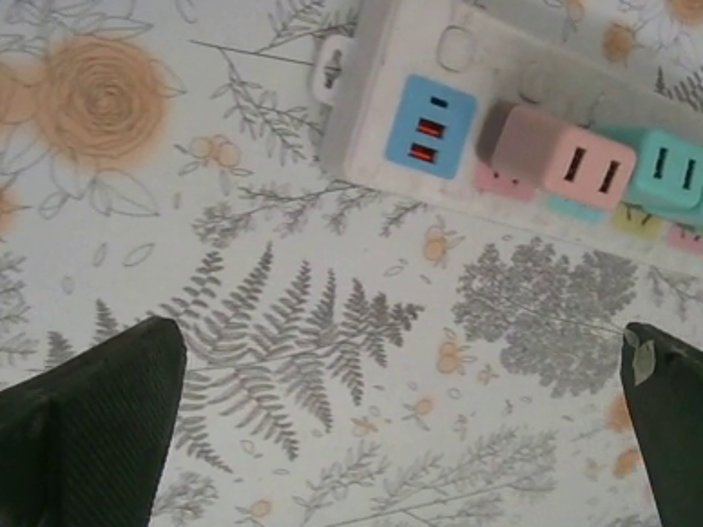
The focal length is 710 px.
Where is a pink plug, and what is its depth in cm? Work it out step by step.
Location: (555, 156)
Opposite edges: (501, 133), (626, 186)
Apparent span = √((626 - 501)² + (186 - 133)²) = 136 px
True span ≈ 5.1 cm
Depth = focal length × true span / apparent span = 710 × 5.1 / 136 = 26.6 cm
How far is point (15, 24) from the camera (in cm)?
22.7
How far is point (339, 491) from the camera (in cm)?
33.7
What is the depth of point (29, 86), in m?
0.234
